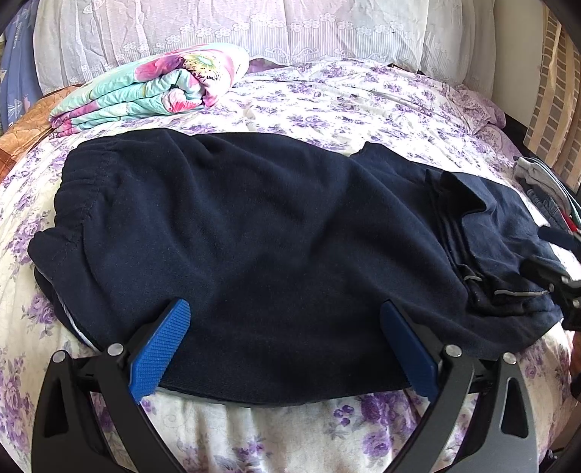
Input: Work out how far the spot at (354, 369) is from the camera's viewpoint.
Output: around 9.1 centimeters
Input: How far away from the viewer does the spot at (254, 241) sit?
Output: around 13.6 centimeters
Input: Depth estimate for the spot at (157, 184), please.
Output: around 12.3 centimeters
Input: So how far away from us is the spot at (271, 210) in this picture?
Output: around 14.6 centimeters
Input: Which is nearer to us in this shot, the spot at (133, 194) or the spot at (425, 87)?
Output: the spot at (133, 194)
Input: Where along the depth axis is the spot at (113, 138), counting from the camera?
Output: around 12.5 centimeters
